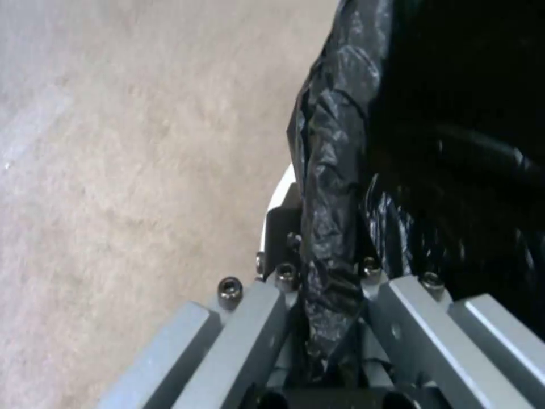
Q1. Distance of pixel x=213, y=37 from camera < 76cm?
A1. Yes

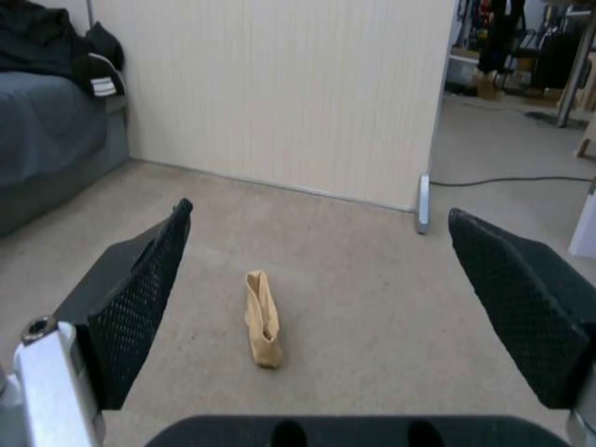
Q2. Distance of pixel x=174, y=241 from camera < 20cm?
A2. Yes

